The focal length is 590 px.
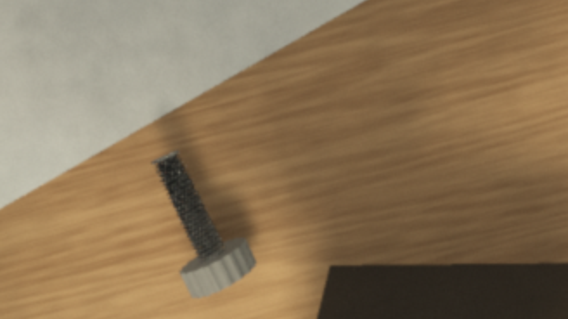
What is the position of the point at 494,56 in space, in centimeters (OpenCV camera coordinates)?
(5.8, -2.8, 15.4)

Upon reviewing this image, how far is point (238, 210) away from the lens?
0.176 metres

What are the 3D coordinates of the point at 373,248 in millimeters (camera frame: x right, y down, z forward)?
(26, 26, 171)

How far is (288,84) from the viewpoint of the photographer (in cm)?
16.5

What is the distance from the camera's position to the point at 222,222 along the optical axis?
17.7cm

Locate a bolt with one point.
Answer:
(212,252)

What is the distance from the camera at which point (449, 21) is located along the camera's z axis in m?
0.154

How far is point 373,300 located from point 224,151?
59mm

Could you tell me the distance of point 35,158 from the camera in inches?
7.14

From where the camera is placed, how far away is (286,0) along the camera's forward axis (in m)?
0.160

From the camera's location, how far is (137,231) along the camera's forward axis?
7.17 inches

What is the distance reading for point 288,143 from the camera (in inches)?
6.65
